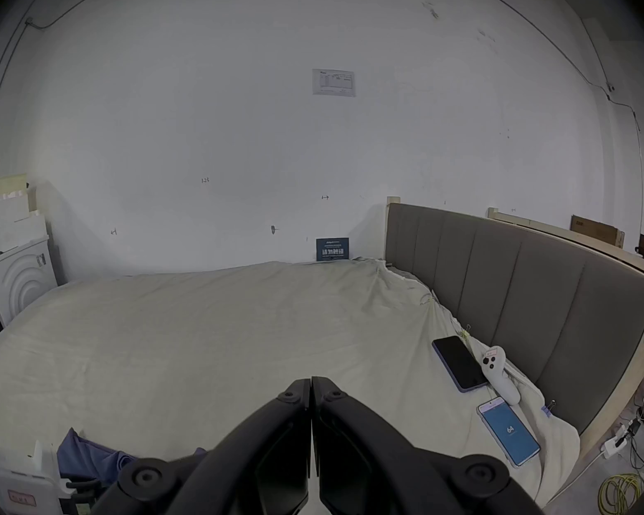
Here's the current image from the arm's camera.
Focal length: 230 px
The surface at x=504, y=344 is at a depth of 40.8 centimetres.
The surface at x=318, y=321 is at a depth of 63.0 centimetres.
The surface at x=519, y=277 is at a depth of 38.6 centimetres.
